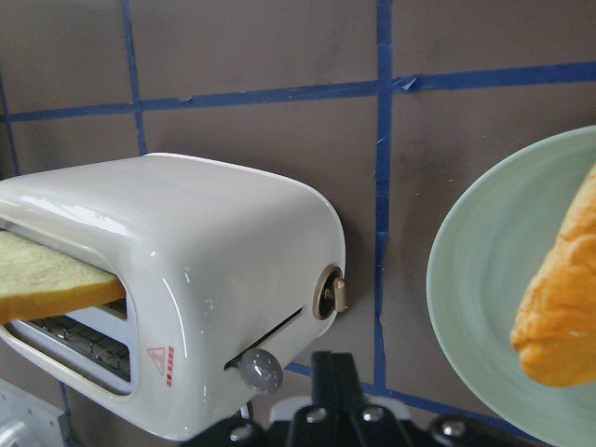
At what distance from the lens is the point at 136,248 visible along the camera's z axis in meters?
0.211

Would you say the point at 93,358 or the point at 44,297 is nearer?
the point at 44,297

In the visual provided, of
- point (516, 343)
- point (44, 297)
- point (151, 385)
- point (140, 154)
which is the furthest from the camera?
point (140, 154)

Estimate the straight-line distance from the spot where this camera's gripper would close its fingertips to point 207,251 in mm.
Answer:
93

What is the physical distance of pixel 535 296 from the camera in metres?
0.240

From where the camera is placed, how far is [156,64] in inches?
15.22

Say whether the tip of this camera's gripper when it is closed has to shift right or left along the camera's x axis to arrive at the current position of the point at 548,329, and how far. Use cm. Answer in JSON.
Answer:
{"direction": "right", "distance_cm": 12.2}

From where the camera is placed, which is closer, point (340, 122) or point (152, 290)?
point (152, 290)

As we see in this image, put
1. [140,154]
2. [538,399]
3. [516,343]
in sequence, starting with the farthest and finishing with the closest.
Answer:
1. [140,154]
2. [538,399]
3. [516,343]

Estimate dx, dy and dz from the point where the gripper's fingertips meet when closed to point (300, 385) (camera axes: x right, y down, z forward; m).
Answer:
(-0.013, 0.089, 0.232)

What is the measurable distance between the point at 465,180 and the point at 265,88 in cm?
16.5

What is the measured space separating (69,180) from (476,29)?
274 millimetres

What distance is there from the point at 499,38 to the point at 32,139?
51.4 cm

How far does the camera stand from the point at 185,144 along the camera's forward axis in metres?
0.392

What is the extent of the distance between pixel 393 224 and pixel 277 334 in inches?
4.66

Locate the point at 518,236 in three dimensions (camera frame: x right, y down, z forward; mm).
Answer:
(133, 9, 267)

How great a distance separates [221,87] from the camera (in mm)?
357

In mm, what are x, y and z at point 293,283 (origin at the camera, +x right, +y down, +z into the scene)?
(-6, 38, 261)

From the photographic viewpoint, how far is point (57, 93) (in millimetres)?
469

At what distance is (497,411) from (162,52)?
383 millimetres

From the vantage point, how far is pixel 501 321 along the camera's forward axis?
0.285 metres

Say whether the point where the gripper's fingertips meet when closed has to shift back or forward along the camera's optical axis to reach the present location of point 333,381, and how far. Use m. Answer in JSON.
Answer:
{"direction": "back", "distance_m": 0.026}

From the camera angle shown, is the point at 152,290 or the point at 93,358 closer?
the point at 152,290

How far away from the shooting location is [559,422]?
27.0cm

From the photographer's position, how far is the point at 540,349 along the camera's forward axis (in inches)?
9.52

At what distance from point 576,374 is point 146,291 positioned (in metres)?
0.239

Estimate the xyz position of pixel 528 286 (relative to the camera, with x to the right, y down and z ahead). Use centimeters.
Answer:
(13.2, 3.8, 25.2)
